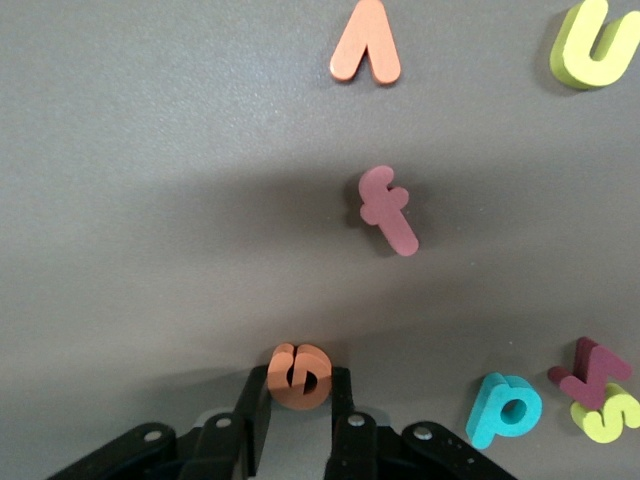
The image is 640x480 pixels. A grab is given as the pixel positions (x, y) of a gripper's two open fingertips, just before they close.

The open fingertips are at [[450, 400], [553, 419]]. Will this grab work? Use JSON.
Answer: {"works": true}

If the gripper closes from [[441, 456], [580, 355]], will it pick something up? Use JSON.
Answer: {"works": false, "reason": "blocked"}

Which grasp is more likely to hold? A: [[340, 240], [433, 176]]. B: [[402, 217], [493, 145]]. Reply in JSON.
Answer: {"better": "A", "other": "finger_hits_object"}

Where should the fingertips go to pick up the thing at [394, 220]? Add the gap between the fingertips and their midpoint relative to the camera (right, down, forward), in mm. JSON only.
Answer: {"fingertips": [[345, 245], [433, 175]], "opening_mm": 40, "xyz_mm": [24, -12, 139]}

